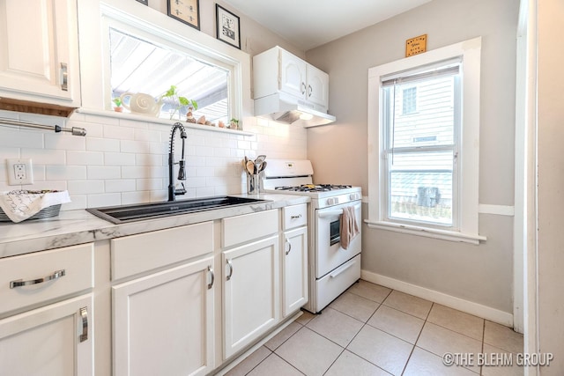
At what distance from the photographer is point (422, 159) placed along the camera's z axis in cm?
209

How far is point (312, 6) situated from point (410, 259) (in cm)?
240

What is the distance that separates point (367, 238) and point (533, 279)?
147 centimetres

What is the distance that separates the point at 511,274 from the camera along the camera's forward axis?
1734 millimetres

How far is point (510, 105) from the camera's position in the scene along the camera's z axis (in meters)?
1.69

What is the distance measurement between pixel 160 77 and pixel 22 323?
1644mm

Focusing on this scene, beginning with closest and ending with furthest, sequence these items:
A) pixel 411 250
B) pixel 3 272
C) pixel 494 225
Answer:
pixel 3 272
pixel 494 225
pixel 411 250

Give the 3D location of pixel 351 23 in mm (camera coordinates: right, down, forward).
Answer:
(664, -1581, 2289)

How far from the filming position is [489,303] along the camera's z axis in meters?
1.82

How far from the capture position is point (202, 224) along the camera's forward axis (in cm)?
117

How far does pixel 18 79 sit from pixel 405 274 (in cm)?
282

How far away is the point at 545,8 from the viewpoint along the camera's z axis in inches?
37.4

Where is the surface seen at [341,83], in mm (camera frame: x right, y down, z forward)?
(635, -1120, 2547)

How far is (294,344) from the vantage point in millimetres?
1561

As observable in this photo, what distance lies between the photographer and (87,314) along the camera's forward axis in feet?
2.76

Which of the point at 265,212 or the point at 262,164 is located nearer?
the point at 265,212

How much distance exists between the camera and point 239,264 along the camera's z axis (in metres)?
1.35

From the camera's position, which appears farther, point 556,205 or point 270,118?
point 270,118

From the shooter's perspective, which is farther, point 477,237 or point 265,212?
point 477,237

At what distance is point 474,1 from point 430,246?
1.95 metres

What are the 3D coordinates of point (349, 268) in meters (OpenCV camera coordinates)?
(0.64, 0.76, 2.25)

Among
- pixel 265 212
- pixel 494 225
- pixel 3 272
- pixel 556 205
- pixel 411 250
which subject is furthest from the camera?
pixel 411 250

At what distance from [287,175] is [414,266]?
1.45 metres
